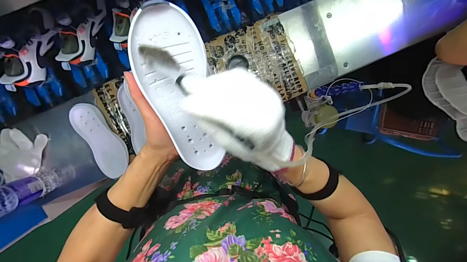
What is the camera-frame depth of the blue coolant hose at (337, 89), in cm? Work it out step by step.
Edge pixels: (312, 91), (363, 84)
Physical size parallel to the image plane ≈ 13.9 cm
Size in pixels = sqrt((363 - 312)^2 + (91 - 84)^2) = 51 px
Focal length ≈ 210 px
Distance = focal length * physical size / size in pixels = 210 * 13.9 / 51 = 57.2 cm
